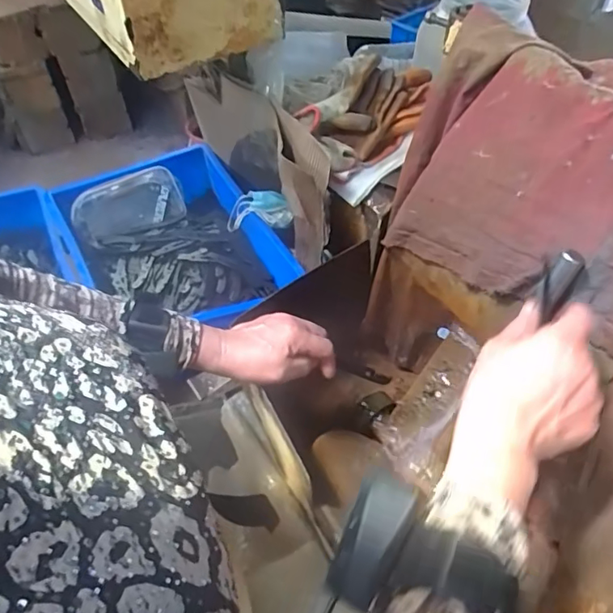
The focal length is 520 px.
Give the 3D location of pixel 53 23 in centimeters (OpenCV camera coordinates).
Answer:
(-93.5, -104.9, 191.2)

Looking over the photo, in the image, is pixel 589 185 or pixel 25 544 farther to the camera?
pixel 589 185

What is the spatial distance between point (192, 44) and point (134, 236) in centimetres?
39.0

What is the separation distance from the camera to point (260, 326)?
21.04 inches

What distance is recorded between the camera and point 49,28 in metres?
1.909

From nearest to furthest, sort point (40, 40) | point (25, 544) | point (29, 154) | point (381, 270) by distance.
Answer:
point (25, 544) → point (381, 270) → point (40, 40) → point (29, 154)

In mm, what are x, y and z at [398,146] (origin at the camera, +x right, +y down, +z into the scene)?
(129, -225, 728)

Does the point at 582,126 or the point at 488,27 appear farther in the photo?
the point at 488,27

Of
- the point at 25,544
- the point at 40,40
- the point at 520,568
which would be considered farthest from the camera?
the point at 40,40

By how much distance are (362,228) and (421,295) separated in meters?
0.142

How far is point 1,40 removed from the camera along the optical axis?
1.859 meters

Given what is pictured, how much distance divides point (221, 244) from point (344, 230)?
0.242 m

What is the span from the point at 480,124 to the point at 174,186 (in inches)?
23.18

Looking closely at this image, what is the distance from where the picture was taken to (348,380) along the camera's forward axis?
76.4cm

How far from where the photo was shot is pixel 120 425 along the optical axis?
267mm

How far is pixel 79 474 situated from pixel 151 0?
506mm

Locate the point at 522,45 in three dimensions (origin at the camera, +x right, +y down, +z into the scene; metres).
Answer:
(0.215, -0.260, 0.515)

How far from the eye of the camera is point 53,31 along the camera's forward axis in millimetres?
1922

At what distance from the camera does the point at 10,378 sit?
0.240 m

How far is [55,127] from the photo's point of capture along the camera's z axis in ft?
6.963

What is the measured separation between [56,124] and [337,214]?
183.5 centimetres

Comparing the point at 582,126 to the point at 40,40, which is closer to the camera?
the point at 582,126

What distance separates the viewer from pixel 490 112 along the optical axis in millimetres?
523
